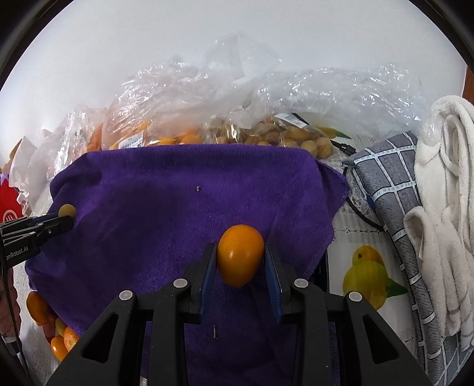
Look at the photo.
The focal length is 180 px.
1. If the two vertical halves of the frame changed places, would the part of the grey checked cloth @ x=382, y=169 be found to the right of the centre line?
No
2. Suppose I mirror this picture across its vertical axis. Would the grey checked cloth @ x=382, y=169 then appear on the left or right?
Left
3. To slide the purple towel @ x=150, y=208 to the nearest side edge of the photo, which way should it move, right or left?
Left
